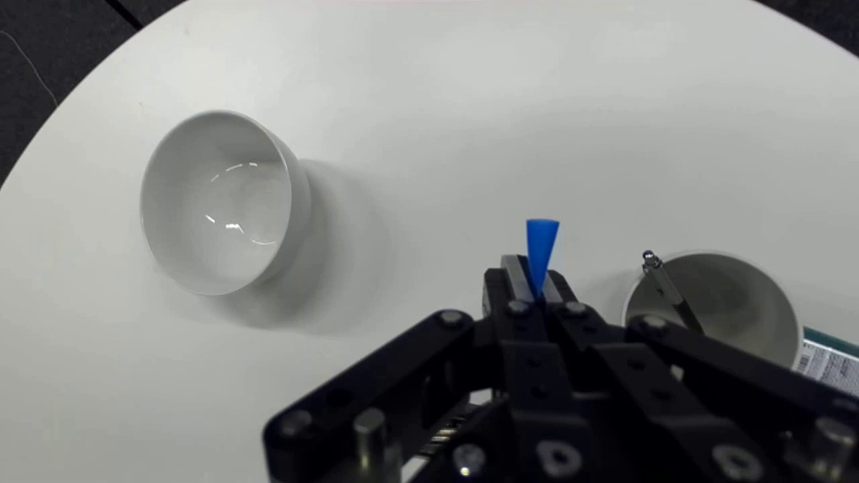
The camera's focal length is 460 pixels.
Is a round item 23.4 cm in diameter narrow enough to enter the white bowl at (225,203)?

No.

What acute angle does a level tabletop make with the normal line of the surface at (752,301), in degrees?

4

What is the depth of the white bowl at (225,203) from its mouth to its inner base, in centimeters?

7.2

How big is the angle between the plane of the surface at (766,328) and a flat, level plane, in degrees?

87

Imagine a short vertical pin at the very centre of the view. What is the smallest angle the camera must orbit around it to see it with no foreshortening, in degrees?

74

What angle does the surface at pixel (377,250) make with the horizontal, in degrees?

0

